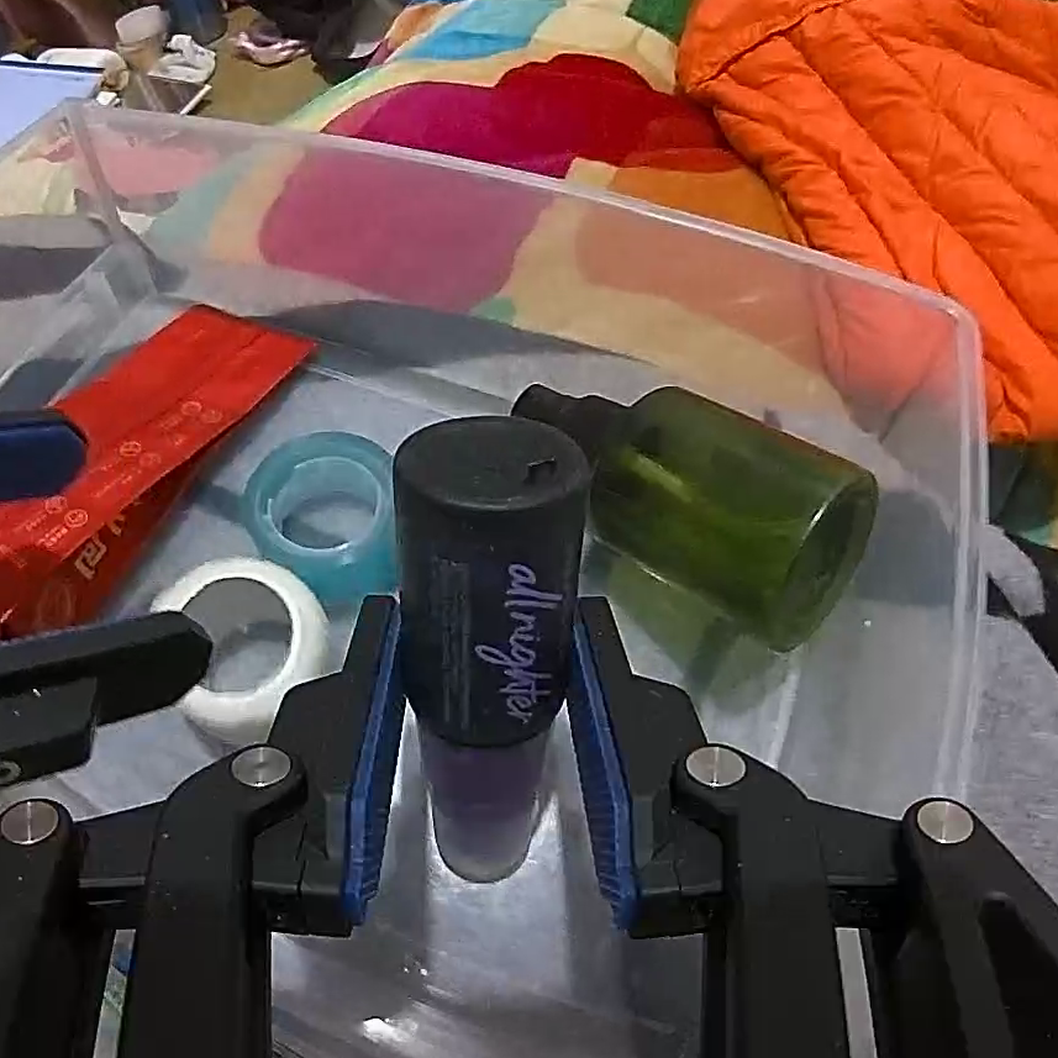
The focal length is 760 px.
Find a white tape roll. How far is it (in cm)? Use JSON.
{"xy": [243, 641], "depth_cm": 15.6}
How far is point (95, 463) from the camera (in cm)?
18.1
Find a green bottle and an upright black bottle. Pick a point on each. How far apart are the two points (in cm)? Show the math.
Green bottle: pixel (738, 516), depth ≈ 14.4 cm
Upright black bottle: pixel (484, 590), depth ≈ 9.4 cm
Gap in the image plane ≈ 5.1 cm
Depth gap = 14.4 − 9.4 = 5.0 cm
Distance = √(gap in the image plane² + depth gap²) = √(5.1² + 5.0²) = 7.1 cm
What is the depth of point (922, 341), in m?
0.14
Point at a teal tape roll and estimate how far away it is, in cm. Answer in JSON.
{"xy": [317, 510], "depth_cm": 17.7}
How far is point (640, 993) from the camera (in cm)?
11.9
